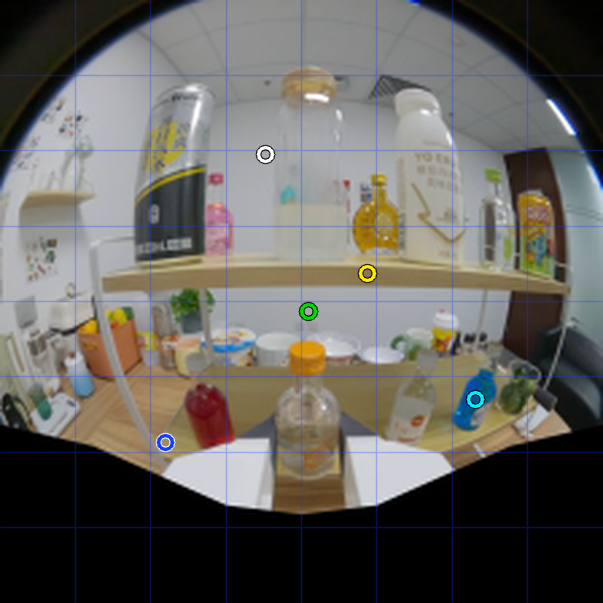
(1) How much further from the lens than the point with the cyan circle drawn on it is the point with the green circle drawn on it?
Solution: 74.3 inches
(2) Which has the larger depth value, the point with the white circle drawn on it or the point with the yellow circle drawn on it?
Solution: the point with the white circle drawn on it
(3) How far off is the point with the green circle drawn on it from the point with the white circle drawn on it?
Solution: 56.6 inches
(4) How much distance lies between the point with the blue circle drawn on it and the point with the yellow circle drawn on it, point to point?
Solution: 9.4 inches
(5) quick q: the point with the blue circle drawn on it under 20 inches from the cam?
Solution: yes
